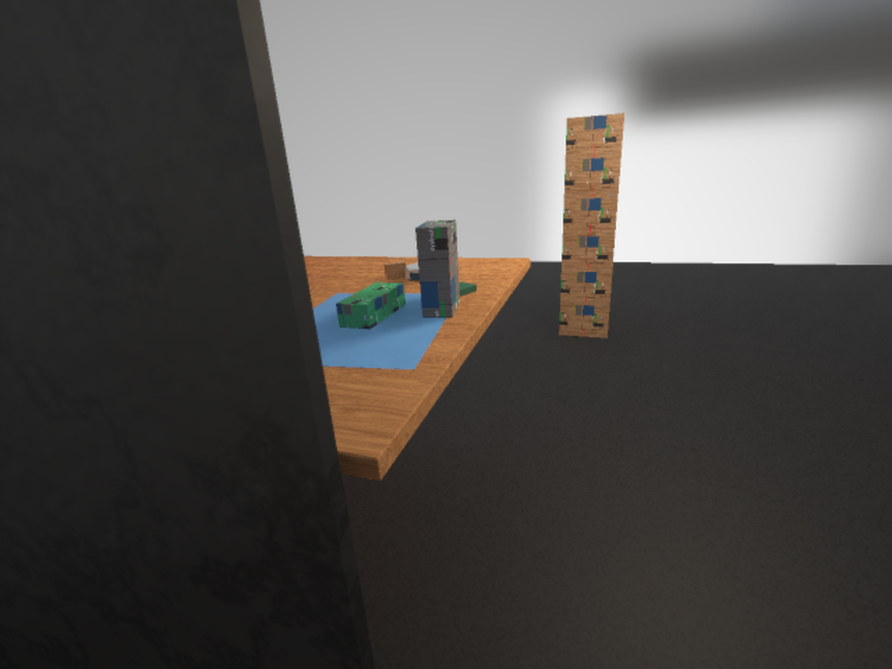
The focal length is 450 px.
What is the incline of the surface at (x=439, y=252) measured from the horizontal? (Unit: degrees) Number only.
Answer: 90
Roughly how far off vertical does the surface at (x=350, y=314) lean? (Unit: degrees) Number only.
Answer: 0
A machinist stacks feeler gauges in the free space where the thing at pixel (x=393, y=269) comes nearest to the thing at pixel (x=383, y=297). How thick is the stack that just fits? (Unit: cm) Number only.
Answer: 21.4
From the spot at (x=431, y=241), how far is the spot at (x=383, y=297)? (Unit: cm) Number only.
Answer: 14.7
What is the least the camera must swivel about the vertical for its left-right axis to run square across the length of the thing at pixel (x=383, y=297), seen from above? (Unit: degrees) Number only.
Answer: 21
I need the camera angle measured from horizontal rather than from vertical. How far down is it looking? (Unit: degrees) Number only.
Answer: 21
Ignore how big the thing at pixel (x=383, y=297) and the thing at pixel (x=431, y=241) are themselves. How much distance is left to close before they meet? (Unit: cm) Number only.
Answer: 5.7
